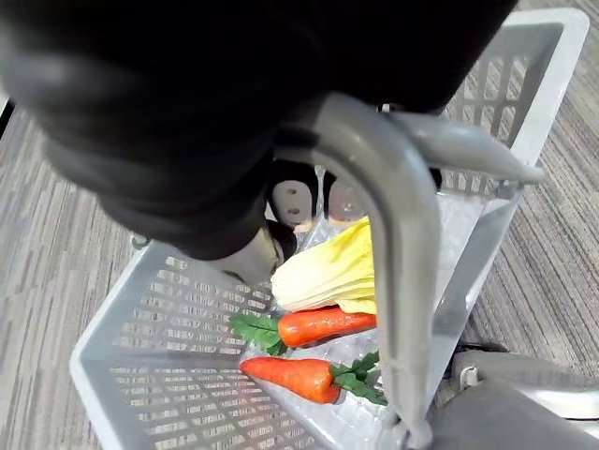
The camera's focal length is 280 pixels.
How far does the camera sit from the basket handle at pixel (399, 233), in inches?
2.3 in
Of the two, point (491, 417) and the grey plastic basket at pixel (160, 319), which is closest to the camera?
Point (491, 417)
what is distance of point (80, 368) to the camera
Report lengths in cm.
24.9 cm
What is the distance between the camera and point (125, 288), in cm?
27.6 cm
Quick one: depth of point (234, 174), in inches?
2.5 in
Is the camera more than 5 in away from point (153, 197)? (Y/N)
N
